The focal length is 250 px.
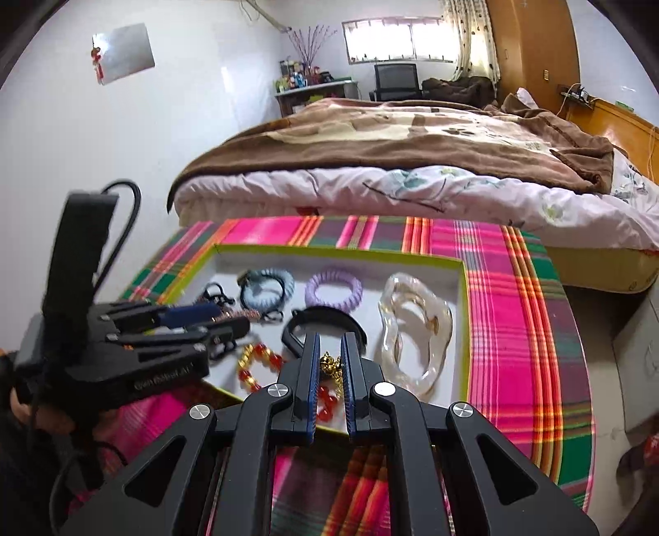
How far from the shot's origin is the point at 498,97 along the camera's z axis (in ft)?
4.86

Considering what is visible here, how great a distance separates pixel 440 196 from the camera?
0.48 metres

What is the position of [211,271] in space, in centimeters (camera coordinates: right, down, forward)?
(-14.3, -0.6, 29.1)

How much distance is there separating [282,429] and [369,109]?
1.44m

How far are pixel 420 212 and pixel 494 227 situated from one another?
0.25m

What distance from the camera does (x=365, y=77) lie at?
2.00 meters

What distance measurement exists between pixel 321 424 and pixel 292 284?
0.454 feet

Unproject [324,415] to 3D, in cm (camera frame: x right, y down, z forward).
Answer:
(-0.2, 9.2, 15.1)

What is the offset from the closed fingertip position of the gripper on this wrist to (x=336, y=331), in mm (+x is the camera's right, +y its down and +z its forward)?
(6, 8, 75)

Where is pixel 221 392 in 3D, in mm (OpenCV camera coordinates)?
(-84, 92, 173)

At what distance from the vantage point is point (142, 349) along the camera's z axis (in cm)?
10.6

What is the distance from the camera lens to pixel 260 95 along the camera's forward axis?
1854mm

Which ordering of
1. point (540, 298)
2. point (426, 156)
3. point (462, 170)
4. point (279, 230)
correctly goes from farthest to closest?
point (426, 156) > point (462, 170) > point (279, 230) > point (540, 298)

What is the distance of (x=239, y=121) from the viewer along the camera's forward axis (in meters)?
1.71

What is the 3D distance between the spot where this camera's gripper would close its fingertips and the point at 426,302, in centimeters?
8.2

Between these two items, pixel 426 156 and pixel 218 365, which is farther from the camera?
pixel 426 156

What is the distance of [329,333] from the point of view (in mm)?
205

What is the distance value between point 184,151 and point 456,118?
5.314 feet

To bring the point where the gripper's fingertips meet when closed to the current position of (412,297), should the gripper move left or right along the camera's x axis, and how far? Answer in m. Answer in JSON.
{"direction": "right", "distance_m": 0.060}

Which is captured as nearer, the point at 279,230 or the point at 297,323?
the point at 297,323

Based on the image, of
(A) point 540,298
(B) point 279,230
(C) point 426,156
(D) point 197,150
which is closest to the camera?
(A) point 540,298

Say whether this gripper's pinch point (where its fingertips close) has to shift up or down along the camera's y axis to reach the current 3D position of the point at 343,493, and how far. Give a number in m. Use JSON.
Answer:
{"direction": "down", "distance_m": 0.099}

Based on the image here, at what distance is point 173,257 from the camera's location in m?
0.35

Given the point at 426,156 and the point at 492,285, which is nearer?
the point at 492,285

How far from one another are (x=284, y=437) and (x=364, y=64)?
292.6 cm

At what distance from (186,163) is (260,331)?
1633mm

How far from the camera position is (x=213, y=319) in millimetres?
180
